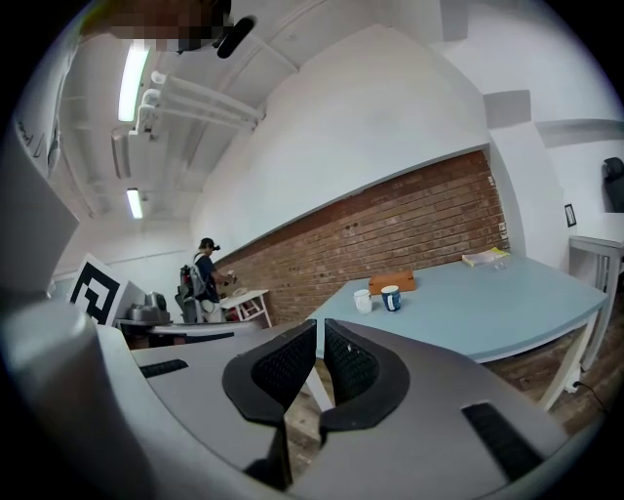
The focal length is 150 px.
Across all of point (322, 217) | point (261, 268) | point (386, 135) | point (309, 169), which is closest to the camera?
point (386, 135)

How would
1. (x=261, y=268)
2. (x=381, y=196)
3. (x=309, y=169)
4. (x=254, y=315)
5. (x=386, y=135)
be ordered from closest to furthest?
(x=386, y=135)
(x=381, y=196)
(x=309, y=169)
(x=254, y=315)
(x=261, y=268)

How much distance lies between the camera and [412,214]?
34.62 inches

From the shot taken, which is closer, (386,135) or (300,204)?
(386,135)

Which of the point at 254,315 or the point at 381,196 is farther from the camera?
the point at 254,315

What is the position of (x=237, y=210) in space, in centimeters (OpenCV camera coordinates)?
(-108.3, -52.6, 187.1)

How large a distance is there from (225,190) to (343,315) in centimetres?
240.7

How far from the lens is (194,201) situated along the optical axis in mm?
3133

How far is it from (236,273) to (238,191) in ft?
4.706

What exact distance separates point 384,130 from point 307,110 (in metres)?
0.757

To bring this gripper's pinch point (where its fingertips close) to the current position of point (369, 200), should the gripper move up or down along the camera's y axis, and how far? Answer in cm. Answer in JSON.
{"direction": "up", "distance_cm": 40.9}

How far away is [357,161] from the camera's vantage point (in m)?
0.905

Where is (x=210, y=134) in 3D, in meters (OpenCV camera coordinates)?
(-1.577, -1.707, 1.592)

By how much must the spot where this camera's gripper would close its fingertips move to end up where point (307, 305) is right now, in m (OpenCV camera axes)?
(-0.079, 0.568, 1.440)

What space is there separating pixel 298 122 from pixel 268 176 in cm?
60.8

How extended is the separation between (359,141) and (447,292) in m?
1.035

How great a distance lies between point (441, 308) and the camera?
420mm

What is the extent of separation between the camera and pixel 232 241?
2.074 meters

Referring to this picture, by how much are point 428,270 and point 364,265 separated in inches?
18.49

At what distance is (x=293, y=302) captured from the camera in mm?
1661

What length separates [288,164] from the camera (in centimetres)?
124.6

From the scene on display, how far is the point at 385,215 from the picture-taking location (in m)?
0.987

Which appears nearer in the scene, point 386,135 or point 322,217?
point 386,135

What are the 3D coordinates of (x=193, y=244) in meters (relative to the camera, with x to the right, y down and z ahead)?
(-3.720, -0.113, 3.744)

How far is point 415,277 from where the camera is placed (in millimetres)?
783

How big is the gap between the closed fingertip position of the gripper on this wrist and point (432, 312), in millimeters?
562

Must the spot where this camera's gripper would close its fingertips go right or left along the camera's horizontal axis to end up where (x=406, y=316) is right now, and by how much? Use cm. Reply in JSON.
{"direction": "right", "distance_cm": 34.6}
